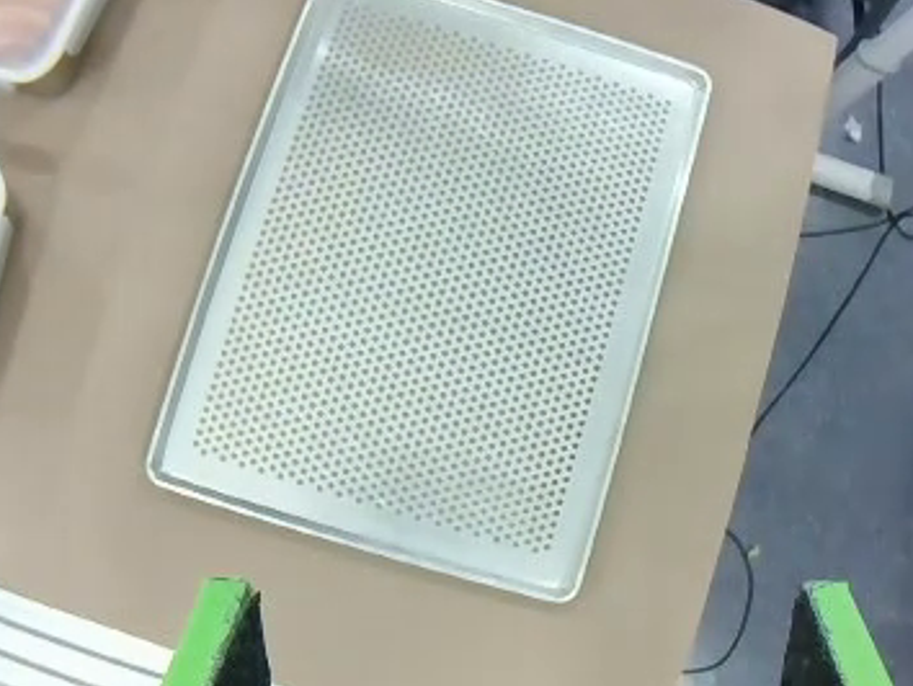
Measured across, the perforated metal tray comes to 31.0 cm.
